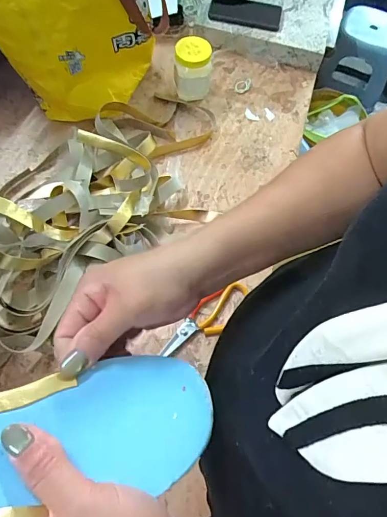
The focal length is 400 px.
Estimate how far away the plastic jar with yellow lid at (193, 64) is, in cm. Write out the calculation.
Endpoints: (193, 35), (193, 101)
True size ~ 13.5 cm
Size in the image = 101 - 35 = 66 px
Distance from the camera = focal length * true size / size in the image = 400 * 13.5 / 66 = 81.8 cm
